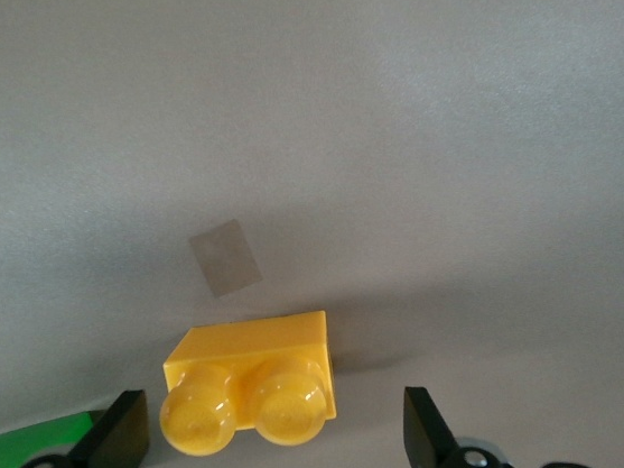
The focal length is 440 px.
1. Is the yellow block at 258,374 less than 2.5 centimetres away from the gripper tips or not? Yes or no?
Yes
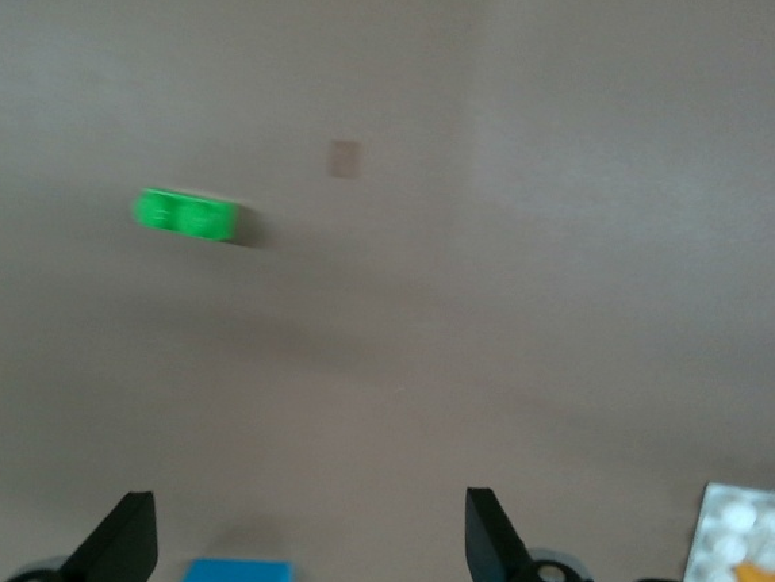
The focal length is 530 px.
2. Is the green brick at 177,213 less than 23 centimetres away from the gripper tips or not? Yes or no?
No
